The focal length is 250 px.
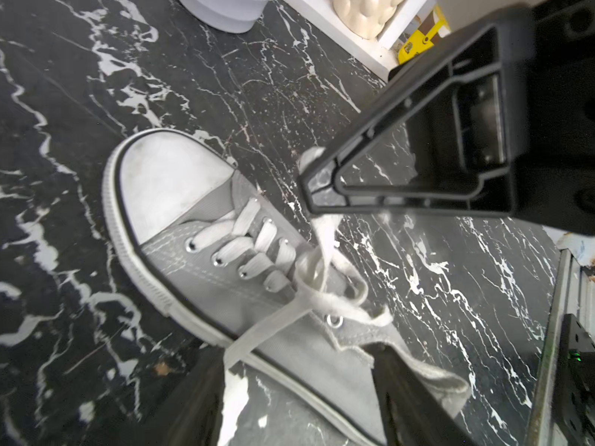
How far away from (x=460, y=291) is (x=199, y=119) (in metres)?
0.33

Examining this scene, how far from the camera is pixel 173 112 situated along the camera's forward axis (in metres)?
0.20

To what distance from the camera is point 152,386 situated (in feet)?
0.44

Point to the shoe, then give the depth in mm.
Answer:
[202, 247], 137 mm

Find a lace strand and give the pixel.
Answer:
[260,332]

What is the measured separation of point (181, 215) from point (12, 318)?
3.38 inches

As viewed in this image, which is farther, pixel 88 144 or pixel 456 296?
pixel 456 296

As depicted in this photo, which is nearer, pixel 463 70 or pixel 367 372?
pixel 463 70

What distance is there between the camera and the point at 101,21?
0.20 metres

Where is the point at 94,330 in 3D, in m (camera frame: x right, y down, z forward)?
(-0.105, 0.052, 0.133)

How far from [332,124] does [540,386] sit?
384mm

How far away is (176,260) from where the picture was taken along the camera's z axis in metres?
0.14

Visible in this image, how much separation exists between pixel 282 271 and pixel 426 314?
0.18 metres

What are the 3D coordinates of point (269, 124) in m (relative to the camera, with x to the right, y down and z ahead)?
(-0.028, -0.092, 0.248)

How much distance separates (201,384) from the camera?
0.254 feet

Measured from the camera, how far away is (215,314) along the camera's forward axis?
13.8 cm

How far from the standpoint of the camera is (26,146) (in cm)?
14.8

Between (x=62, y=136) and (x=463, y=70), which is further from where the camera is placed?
(x=62, y=136)

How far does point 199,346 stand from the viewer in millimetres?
152
